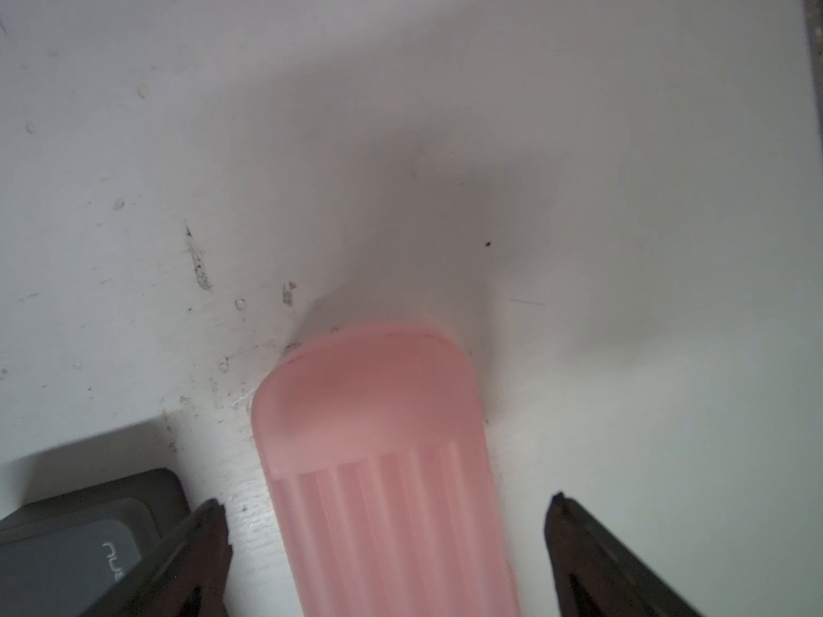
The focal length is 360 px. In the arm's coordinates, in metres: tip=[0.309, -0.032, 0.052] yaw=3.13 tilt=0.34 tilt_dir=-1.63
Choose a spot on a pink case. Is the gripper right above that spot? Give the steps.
Pink case: pixel (368, 421)
Spot straight below the gripper: (386, 467)
Error right in the image ≈ -0.005 m
Error up in the image ≈ 0.015 m
Image right, in the arm's axes = (cos(yaw), sin(yaw)) = (cos(3.13), sin(3.13)) = (-1.000, 0.012)
Image up, in the arm's axes = (-sin(yaw), cos(yaw)) = (-0.012, -1.000)
Move = error right × image right + error up × image up = -0.005 × (-1.000, 0.012) + 0.015 × (-0.012, -1.000) = (0.005, -0.015) m
New position = tip + move = (0.309, -0.032) + (0.005, -0.015) = (0.314, -0.047) m
Length of the move = √(0.005² + (-0.015)²) = 0.016 m
Lined up (within 0.02 m)? 0.016 < 0.02, so yes
